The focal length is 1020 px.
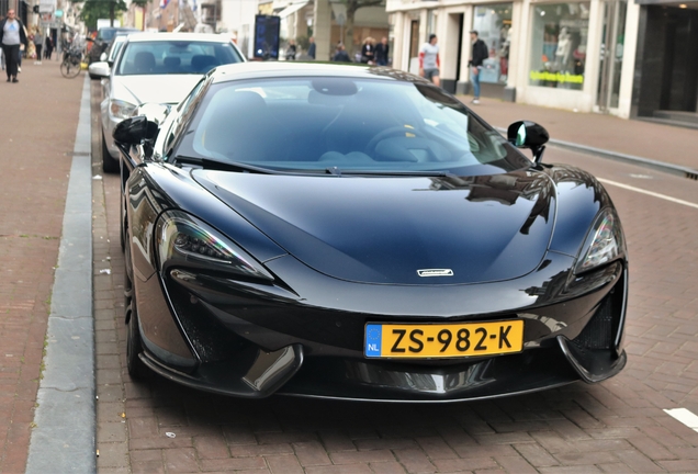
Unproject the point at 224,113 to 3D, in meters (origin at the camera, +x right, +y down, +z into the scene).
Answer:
(-0.58, -0.57, 4.75)

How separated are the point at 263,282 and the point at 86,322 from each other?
6.30 ft

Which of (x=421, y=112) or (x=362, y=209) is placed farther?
(x=421, y=112)

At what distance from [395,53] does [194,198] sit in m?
40.1

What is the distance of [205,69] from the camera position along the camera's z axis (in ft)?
38.3

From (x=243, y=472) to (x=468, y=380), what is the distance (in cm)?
81

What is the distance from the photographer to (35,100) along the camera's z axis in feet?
70.6

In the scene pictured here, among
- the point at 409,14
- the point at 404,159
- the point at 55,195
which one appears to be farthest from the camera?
the point at 409,14

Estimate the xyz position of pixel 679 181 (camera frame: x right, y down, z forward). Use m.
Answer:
(4.19, -0.70, 12.93)

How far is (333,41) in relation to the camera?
5828cm

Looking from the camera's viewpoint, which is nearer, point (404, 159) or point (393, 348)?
point (393, 348)

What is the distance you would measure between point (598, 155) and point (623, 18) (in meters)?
10.6

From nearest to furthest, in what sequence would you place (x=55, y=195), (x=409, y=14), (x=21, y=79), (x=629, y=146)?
(x=55, y=195) → (x=629, y=146) → (x=21, y=79) → (x=409, y=14)

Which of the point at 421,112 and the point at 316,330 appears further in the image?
the point at 421,112

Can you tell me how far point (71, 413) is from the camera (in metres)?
3.77

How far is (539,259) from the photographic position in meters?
3.64

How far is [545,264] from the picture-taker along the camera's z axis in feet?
11.9

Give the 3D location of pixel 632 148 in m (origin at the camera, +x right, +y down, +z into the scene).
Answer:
(4.60, -1.43, 16.56)

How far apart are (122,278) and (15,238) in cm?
140

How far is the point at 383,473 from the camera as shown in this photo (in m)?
3.35

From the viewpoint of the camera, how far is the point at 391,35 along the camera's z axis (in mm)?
49938

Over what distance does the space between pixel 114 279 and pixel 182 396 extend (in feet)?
7.16

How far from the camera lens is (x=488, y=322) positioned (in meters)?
3.40
